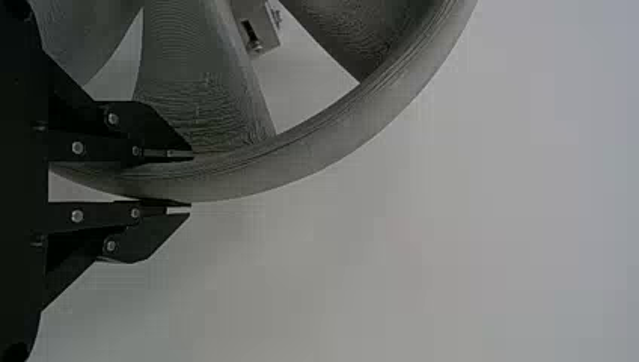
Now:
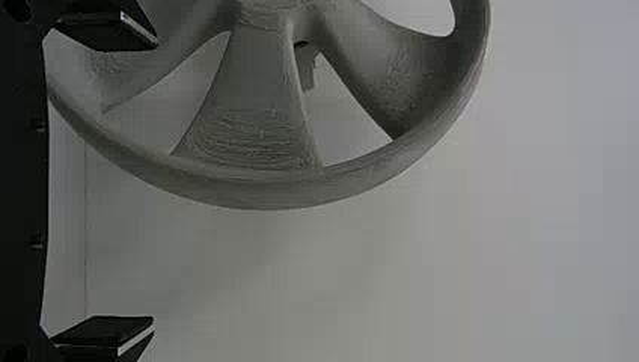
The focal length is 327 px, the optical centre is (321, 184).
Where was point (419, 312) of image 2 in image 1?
[403, 256]
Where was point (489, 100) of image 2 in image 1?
out of view
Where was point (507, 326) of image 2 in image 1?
[513, 273]
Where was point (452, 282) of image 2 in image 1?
[447, 221]
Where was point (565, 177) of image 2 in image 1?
[607, 87]
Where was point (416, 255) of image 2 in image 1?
[403, 189]
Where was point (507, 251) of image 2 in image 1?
[519, 182]
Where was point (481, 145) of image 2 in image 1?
[493, 51]
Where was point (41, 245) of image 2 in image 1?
on the gripper
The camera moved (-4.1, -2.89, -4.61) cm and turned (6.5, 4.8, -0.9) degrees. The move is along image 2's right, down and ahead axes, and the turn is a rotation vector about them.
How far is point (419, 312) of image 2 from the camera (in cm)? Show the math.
In image 1: (403, 256)
Lens distortion: small
Without the rotation = (403, 256) rotated by (-6.5, -4.8, 0.9) degrees = (375, 296)
Parallax in x = 375 - 419 = -44 px
Pixels from centre = 375 - 321 = 54 px
Depth = (focal length * move right - pixels from centre * move ahead) / parallax = (327 * (-4.1) - 54 * (-4.61)) / (-44) = (-1340.7 - (-248.94)) / (-44) = -1091.76 / (-44) = 24.8 cm
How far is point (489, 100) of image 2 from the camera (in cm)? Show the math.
In image 1: out of view, so can't triangulate
Estimated depth ≈ 29.4 cm
